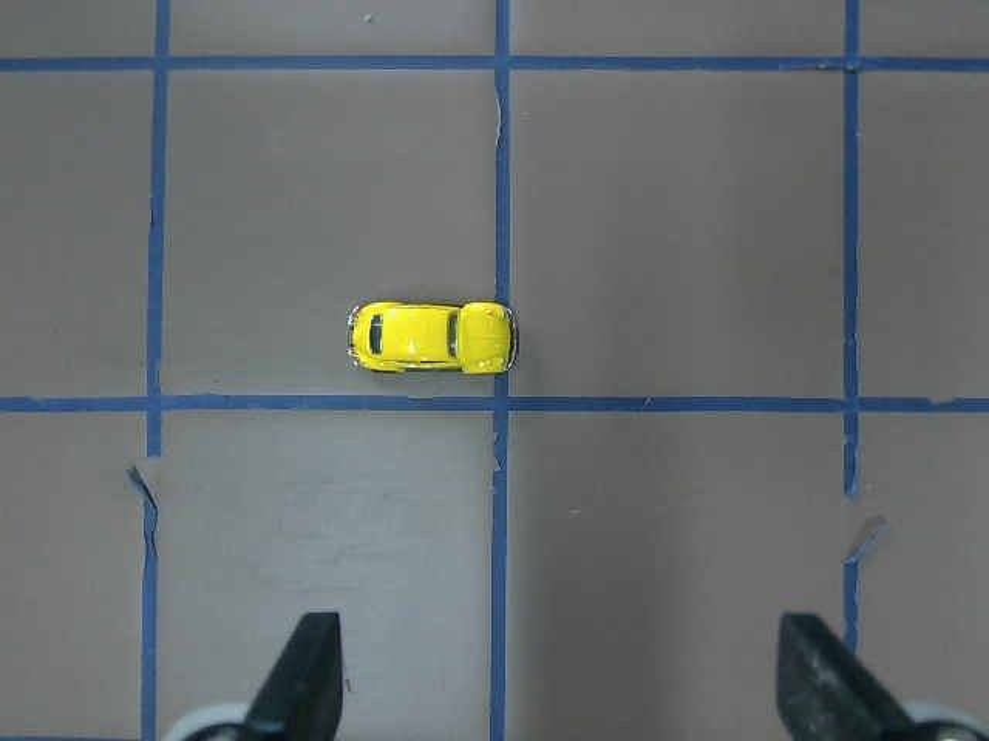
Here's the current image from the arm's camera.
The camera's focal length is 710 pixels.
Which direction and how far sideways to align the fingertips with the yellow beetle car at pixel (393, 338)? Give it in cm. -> 8.0 cm left.
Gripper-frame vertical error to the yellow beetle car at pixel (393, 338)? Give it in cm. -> 4.8 cm up.
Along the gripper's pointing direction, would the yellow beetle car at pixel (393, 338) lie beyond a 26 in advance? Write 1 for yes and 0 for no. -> 0
